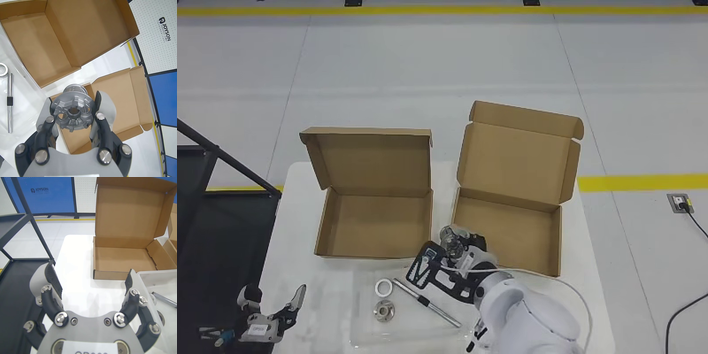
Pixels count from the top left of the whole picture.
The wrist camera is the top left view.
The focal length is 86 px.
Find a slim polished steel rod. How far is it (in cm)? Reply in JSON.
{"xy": [9, 105], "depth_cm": 30.6}
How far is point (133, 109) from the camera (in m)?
0.45
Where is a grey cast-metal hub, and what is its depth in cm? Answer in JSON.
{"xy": [72, 110], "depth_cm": 11.2}
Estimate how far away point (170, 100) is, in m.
1.59
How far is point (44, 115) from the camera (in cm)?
9.4
